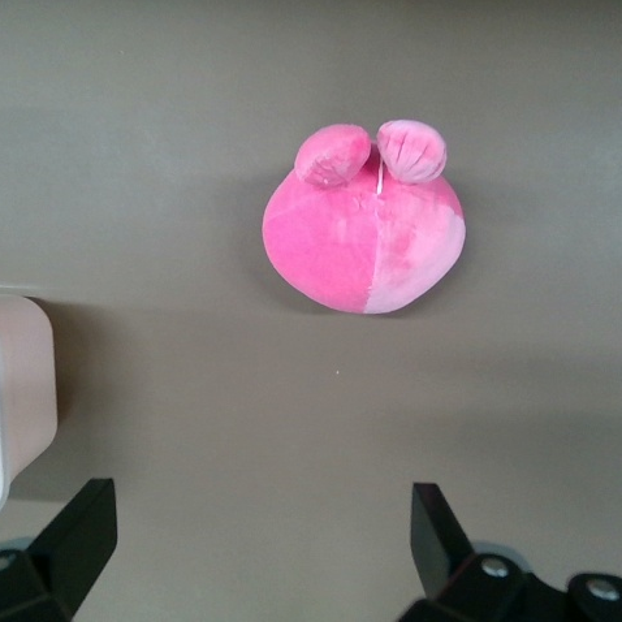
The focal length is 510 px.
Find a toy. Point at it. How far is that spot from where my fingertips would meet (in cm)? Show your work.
Where the fingertips would meet: pixel (269, 495), depth ≈ 16.4 cm
Toy: pixel (365, 221), depth ≈ 40.4 cm
Forward = object depth − fingertip depth = 40.4 − 16.4 = 24.0 cm
Right of the fingertips ≈ 6.1 cm
Down from the fingertips ≈ -13.2 cm
Straight-line distance = √(forward² + right² + down²) = √(24.0² + 6.1² + (-13.2)²) = 28.1 cm
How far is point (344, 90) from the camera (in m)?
0.525
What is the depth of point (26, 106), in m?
0.555
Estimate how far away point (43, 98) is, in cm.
55.2
